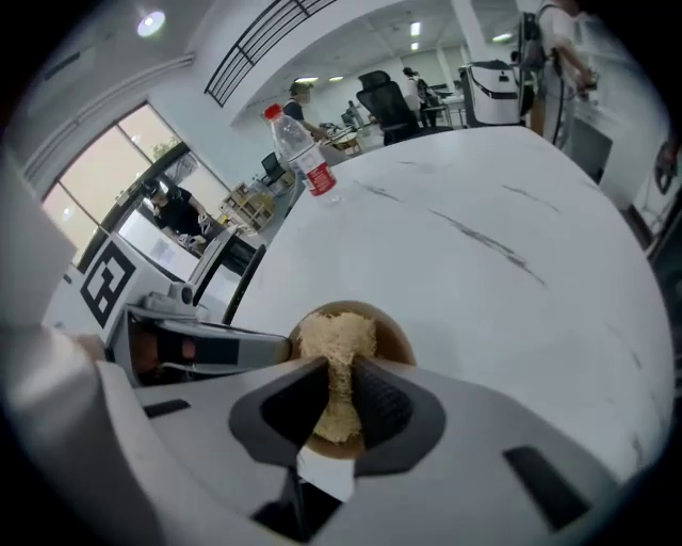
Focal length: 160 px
(1) Is the spot at pixel (447, 296) located more distant from the camera compared to the spot at pixel (335, 400)?
Solution: Yes.
(2) Does the spot at pixel (361, 326) or the spot at pixel (286, 294) sit farther from the camera?
Solution: The spot at pixel (286, 294).
(3) Tell me how far into the scene the spot at pixel (385, 143) sits, measured from the camera. (Unit: centimetres)
Solution: ~124.4 cm.
